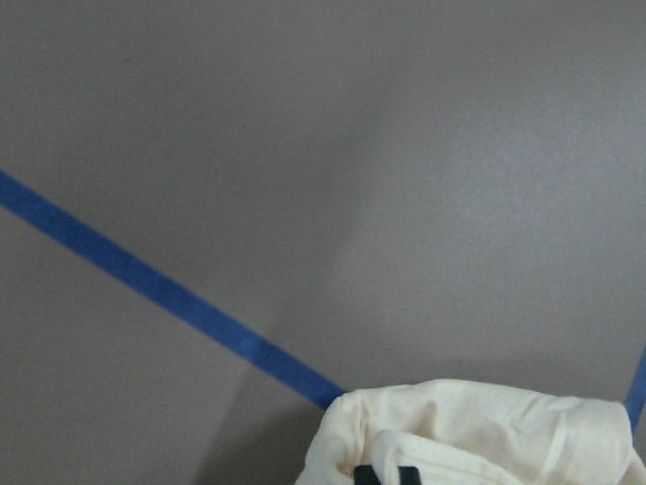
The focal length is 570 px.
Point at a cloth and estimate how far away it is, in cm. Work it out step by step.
Position in the image: (466, 432)
Edges: (318, 432), (630, 432)
Size in the image = 630 - 318 = 312 px
Physical size ~ 11.9 cm
Depth = focal length * physical size / size in the image = 570 * 11.9 / 312 = 21.7 cm
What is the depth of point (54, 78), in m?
0.215
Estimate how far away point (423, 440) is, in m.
0.194
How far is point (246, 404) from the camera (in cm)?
21.0
